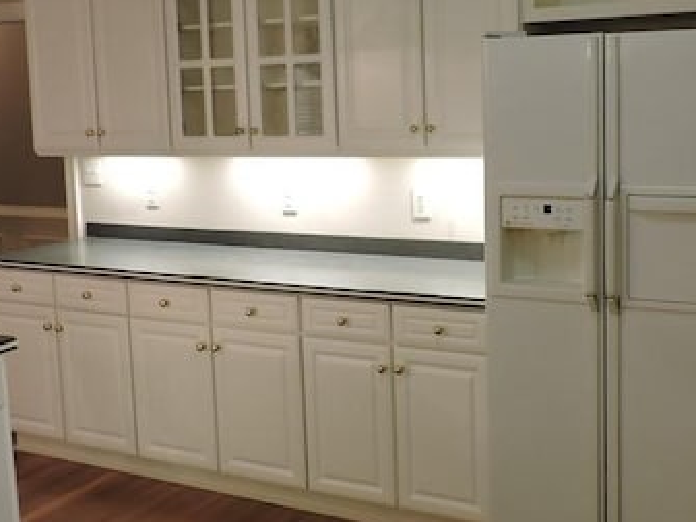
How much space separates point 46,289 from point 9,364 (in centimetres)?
42

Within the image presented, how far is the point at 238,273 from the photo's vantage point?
3391 mm

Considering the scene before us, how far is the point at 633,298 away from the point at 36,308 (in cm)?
247

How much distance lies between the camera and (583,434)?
2646mm

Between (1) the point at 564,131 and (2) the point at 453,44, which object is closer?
(1) the point at 564,131

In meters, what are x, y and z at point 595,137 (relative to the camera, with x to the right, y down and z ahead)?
(0.70, -0.35, 2.47)

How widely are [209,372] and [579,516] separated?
146cm

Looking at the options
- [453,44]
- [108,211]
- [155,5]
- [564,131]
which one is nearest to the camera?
[564,131]

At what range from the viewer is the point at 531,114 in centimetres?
255

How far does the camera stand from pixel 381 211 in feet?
11.8

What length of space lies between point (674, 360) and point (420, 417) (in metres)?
0.90

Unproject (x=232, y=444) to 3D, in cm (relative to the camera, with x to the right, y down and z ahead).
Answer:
(-43, 68, 344)

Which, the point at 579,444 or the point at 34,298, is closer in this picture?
the point at 579,444

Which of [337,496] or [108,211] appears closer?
[337,496]

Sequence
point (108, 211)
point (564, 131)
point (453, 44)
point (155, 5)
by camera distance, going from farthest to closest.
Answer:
point (108, 211) > point (155, 5) > point (453, 44) > point (564, 131)

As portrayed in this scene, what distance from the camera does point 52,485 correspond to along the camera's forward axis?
375 cm

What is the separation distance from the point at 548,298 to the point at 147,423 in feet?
5.87

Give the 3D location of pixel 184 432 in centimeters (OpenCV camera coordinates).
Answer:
(-62, 65, 355)

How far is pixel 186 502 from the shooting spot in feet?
11.6

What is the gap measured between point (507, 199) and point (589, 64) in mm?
461

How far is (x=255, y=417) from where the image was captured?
337cm

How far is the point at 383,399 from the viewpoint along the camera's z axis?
10.1ft

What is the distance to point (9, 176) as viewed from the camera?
259 inches
